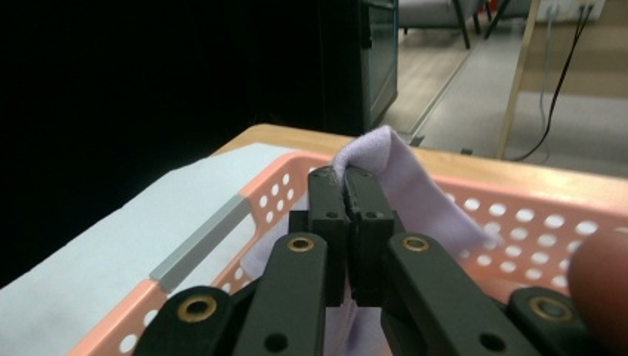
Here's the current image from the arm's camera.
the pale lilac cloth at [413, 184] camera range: 13.9 cm
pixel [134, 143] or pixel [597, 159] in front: pixel [134, 143]
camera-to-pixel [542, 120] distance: 168.8 cm
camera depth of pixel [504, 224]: 20.4 cm
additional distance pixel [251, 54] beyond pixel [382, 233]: 128.1 cm
